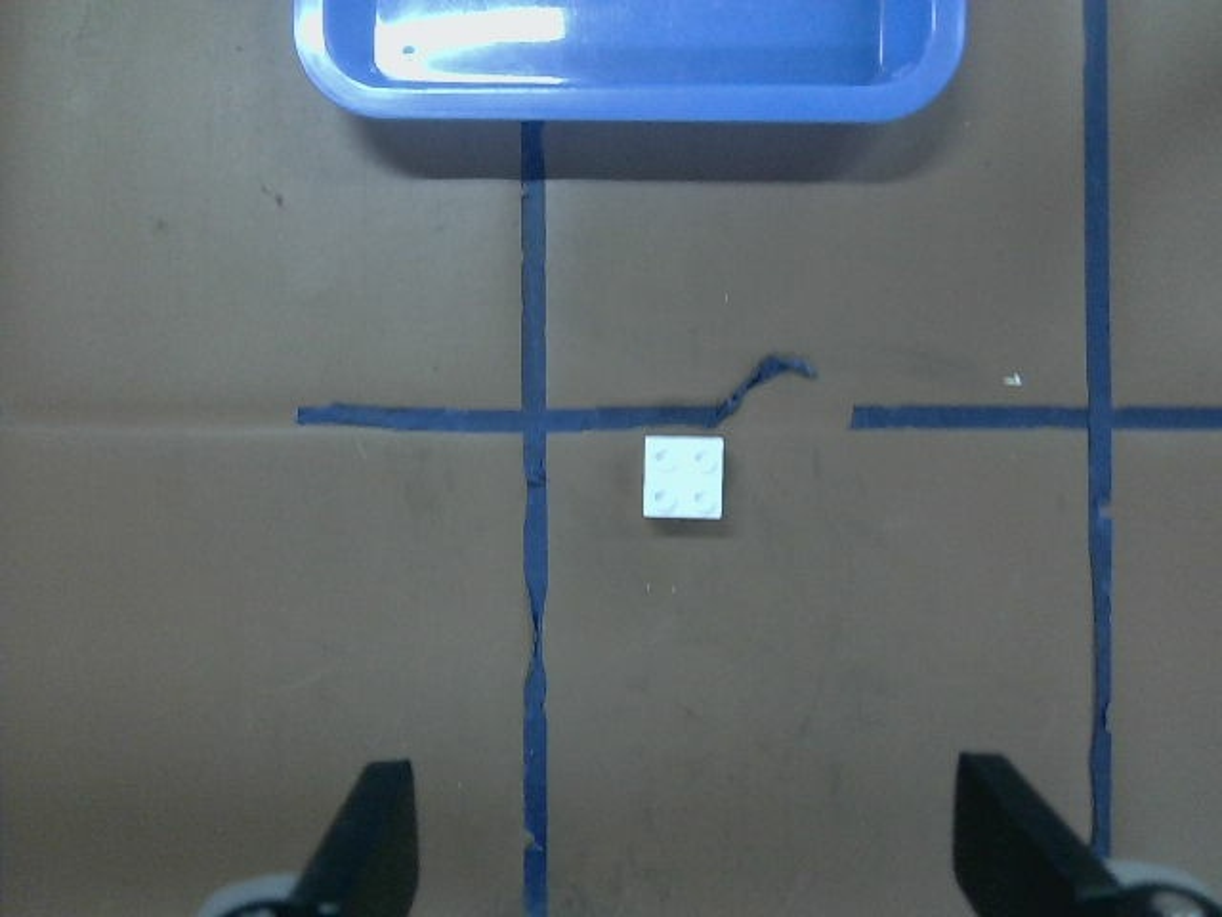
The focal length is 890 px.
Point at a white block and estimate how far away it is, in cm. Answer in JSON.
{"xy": [684, 467], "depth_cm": 35.5}
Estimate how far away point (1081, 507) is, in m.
0.372
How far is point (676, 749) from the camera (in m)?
0.376
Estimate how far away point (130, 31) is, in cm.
37.9
